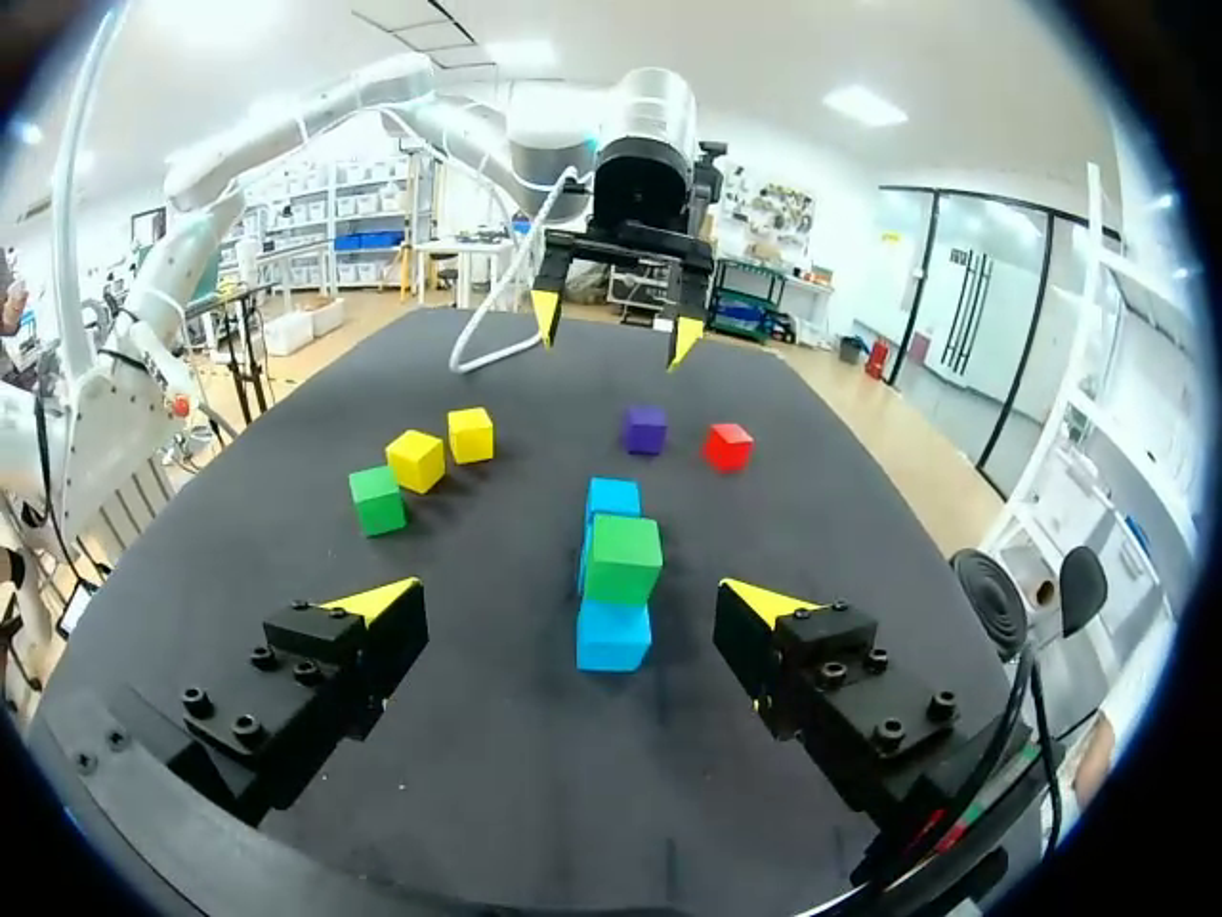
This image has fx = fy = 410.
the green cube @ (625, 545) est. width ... 0.03 meters
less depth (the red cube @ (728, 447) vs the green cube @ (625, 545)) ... The green cube
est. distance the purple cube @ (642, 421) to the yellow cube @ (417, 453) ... 0.18 meters
